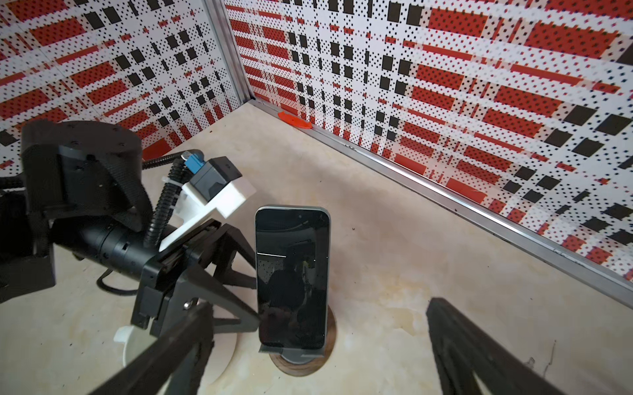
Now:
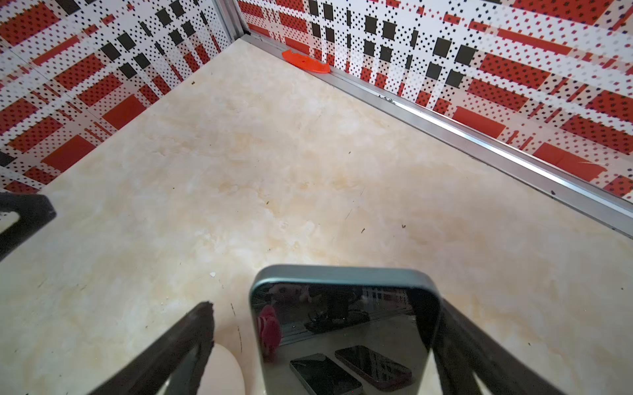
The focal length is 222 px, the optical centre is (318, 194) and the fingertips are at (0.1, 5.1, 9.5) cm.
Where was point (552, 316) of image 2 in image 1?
[444, 283]
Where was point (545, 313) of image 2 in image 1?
[439, 282]
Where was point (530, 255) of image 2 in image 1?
[433, 247]
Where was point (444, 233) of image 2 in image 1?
[379, 233]
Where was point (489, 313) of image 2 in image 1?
[405, 283]
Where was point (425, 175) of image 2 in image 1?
[370, 197]
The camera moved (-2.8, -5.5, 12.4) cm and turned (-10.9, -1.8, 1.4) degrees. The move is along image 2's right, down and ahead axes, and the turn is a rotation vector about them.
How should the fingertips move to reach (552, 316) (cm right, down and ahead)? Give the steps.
In image 1: (444, 283)
Lens distortion: small
Corrected for the turn = (444, 283) rotated by (10.9, 1.8, -1.4) degrees = (448, 235)
Shift in x = 448 - 552 = -104 px
Pixels from centre = 448 - 318 = 130 px
Depth = (focal length * move right - pixels from centre * move ahead) / shift = (222 * (-2.8) - 130 * 12.4) / (-104) = (-621.6 - 1612) / (-104) = -2233.6 / (-104) = 21.5 cm
Right of the camera: about 22.8 cm
Down from the camera: about 11.2 cm
Offset = (right, down, depth) - fingertips = (22.8, 11.2, 21.5) - (0.1, 5.1, 9.5) = (22.7, 6.1, 12.0) cm
Would the fingertips close on that exact spot? no
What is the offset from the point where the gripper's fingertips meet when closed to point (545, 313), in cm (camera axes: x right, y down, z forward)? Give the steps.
In image 1: (439, 282)
Lens distortion: small
Corrected for the turn = (439, 282) rotated by (10.9, 1.8, -1.4) degrees = (443, 234)
Shift in x = 443 - 545 = -102 px
Pixels from centre = 443 - 318 = 125 px
Depth = (focal length * move right - pixels from centre * move ahead) / shift = (222 * (-2.8) - 125 * 12.4) / (-102) = (-621.6 - 1550) / (-102) = -2171.6 / (-102) = 21.3 cm
Right of the camera: about 21.9 cm
Down from the camera: about 10.7 cm
Offset = (right, down, depth) - fingertips = (21.9, 10.7, 21.3) - (0.1, 5.1, 9.5) = (21.8, 5.6, 11.8) cm
Would the fingertips close on that exact spot? no
